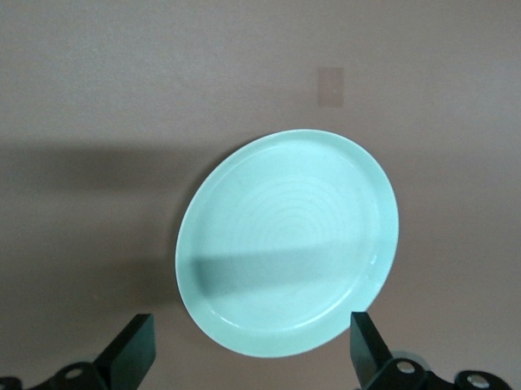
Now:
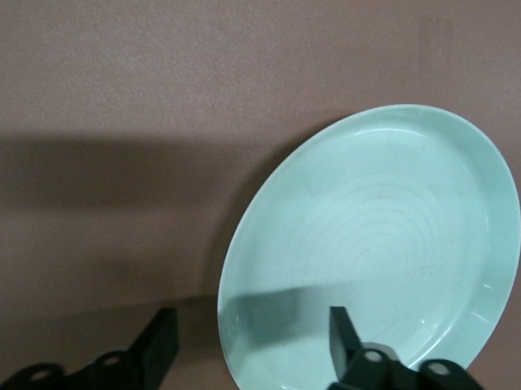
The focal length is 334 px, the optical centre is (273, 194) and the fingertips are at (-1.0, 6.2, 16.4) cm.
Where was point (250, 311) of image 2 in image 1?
[201, 270]
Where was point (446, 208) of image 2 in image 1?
[345, 198]
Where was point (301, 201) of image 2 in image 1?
[235, 192]
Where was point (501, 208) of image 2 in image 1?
[384, 199]
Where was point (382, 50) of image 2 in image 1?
[291, 90]
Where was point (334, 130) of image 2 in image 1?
[255, 145]
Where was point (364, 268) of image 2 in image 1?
[284, 241]
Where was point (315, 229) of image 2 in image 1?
[246, 212]
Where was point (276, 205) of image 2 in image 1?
[216, 195]
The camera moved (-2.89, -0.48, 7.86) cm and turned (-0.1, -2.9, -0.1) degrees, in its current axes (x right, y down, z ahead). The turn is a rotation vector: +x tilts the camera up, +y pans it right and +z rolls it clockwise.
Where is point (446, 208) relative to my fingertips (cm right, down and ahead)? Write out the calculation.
Same point in image 1: (345, 198)
Lens distortion: small
With the camera's turn undone = (345, 198) rotated by (0.1, 2.9, 0.1) degrees = (363, 198)
Parallax in x = 363 - 446 = -83 px
Pixels from centre = 363 - 273 = 90 px
Depth = (focal length * move right - pixels from centre * move ahead) / parallax = (334 * (-2.89) - 90 * 7.86) / (-83) = (-965.26 - 707.4) / (-83) = -1672.66 / (-83) = 20.2 cm
Right of the camera = (x - centre x) * depth / focal length = (446 - 273) * 20.2 / 334 = 10.5 cm
Down from the camera = (y - centre y) * depth / focal length = (208 - 194) * 20.2 / 334 = 0.8 cm
From the fingertips = (right, down, depth) - fingertips = (10.5, 0.8, 20.2) - (-1.0, 6.2, 16.4) = (11.5, -5.4, 3.8) cm
Would the fingertips close on that exact spot? no
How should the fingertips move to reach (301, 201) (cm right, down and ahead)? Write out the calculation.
Same point in image 1: (235, 192)
Lens distortion: small
With the camera's turn undone = (235, 192) rotated by (0.1, 2.9, 0.1) degrees = (252, 191)
Parallax in x = 252 - 301 = -49 px
Pixels from centre = 252 - 273 = -21 px
Depth = (focal length * move right - pixels from centre * move ahead) / parallax = (334 * (-2.89) - (-21) * 7.86) / (-49) = (-965.26 - (-165.06)) / (-49) = -800.2 / (-49) = 16.3 cm
Right of the camera = (x - centre x) * depth / focal length = (301 - 273) * 16.3 / 334 = 1.4 cm
Down from the camera = (y - centre y) * depth / focal length = (201 - 194) * 16.3 / 334 = 0.3 cm
From the fingertips = (right, down, depth) - fingertips = (1.4, 0.3, 16.3) - (-1.0, 6.2, 16.4) = (2.4, -5.9, -0.1) cm
Would the fingertips close on that exact spot? no
